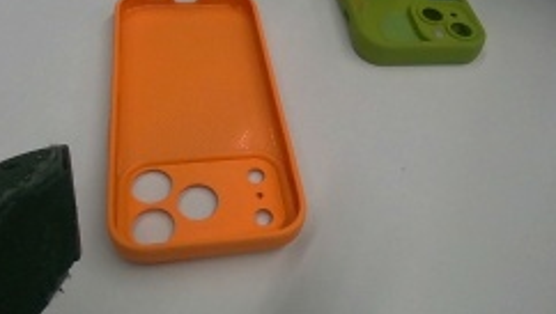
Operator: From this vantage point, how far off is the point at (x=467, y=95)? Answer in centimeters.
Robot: Close to 26.6 cm.
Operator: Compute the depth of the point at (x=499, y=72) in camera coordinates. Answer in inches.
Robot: Its depth is about 11.0 in.
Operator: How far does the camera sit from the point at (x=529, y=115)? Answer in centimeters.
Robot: I'd estimate 26.2 cm.
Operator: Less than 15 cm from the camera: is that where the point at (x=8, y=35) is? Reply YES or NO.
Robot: NO
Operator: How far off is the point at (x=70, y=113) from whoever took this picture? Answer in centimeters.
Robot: It's roughly 22.7 cm from the lens.
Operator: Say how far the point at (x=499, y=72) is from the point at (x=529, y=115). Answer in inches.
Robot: They're about 1.3 in apart.
